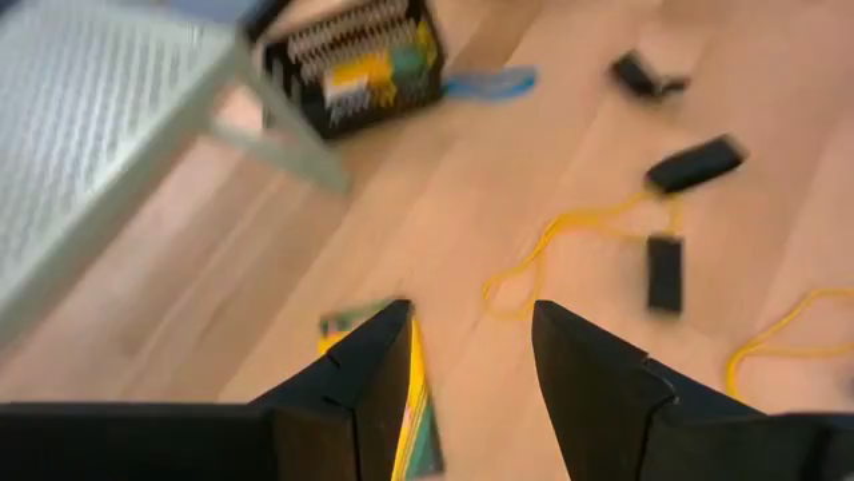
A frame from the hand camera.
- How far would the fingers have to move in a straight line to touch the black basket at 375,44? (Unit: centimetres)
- 36.9 cm
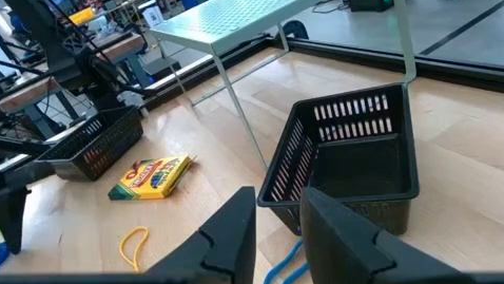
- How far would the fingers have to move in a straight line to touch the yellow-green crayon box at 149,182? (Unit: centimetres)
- 36.1 cm
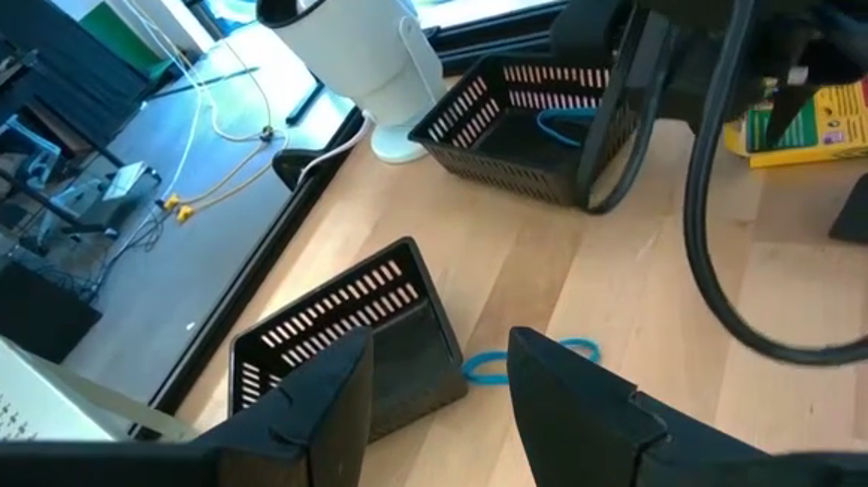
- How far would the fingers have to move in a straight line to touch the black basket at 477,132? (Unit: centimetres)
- 36.2 cm
